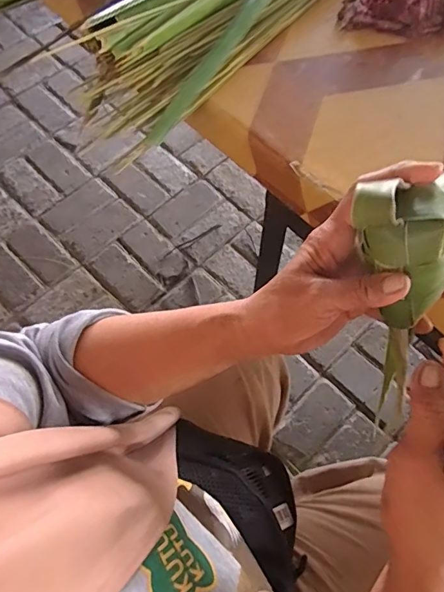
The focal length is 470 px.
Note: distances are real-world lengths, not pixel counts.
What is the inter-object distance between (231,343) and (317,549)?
1.028ft

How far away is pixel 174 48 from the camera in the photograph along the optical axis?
1.819 feet

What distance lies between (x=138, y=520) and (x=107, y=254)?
1.082m

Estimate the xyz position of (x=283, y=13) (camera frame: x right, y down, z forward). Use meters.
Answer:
(0.077, -0.352, 0.593)

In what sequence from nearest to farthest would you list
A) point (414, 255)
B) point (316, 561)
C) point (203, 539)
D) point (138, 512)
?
1. point (414, 255)
2. point (138, 512)
3. point (203, 539)
4. point (316, 561)

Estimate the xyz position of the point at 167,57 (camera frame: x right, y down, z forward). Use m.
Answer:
(-0.063, -0.276, 0.552)

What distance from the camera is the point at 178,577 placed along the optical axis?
28.4cm

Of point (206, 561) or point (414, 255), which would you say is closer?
point (414, 255)

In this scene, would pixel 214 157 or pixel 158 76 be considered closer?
pixel 158 76

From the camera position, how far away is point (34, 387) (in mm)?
327

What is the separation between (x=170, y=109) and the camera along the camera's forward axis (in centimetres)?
51.8

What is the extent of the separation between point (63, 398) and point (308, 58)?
0.480 metres

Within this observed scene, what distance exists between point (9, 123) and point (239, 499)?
151.3 cm

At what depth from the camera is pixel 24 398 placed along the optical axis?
313 mm

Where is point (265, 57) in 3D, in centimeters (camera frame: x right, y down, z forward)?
(5.3, -28.9, 57.5)

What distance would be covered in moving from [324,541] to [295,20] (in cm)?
61.9

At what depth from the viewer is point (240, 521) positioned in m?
0.408

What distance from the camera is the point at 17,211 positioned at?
1364 mm

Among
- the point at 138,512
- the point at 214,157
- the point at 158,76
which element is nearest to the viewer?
the point at 138,512

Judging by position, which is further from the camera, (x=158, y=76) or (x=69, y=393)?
(x=158, y=76)

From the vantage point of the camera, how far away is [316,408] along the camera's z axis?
3.577 ft

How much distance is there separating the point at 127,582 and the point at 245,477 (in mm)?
194

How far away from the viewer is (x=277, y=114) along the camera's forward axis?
0.526 meters
